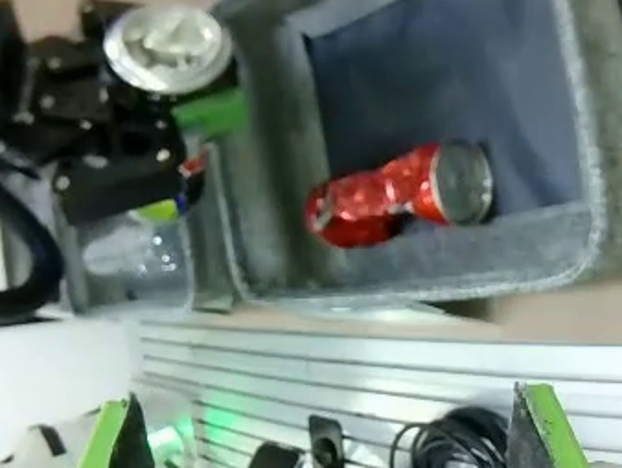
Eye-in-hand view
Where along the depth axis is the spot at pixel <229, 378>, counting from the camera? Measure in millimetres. 918
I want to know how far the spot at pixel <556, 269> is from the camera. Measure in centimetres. 29.1
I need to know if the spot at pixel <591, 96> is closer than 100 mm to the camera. no
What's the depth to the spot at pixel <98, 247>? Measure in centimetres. 72.7
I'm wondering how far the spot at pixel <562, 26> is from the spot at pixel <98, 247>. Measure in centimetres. 58.6
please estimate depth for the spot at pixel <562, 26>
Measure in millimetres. 266
